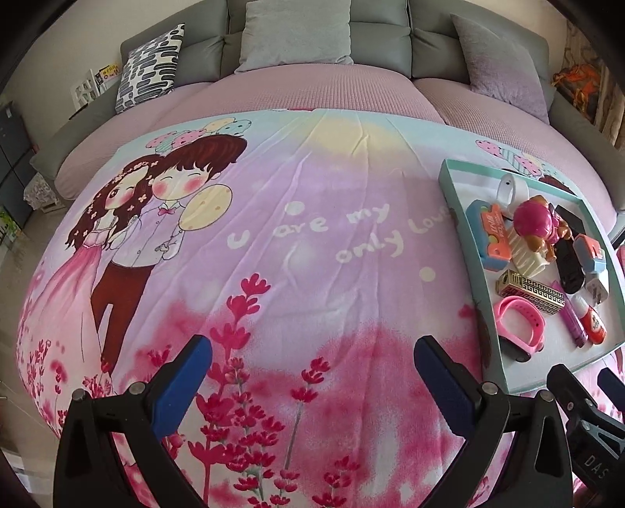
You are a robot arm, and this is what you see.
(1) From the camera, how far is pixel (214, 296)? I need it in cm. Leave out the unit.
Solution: 17.8
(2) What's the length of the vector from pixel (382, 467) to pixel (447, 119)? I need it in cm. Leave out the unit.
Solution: 62.0
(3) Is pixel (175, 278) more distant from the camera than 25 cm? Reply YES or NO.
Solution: NO
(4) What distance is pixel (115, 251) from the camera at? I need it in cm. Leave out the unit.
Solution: 21.1
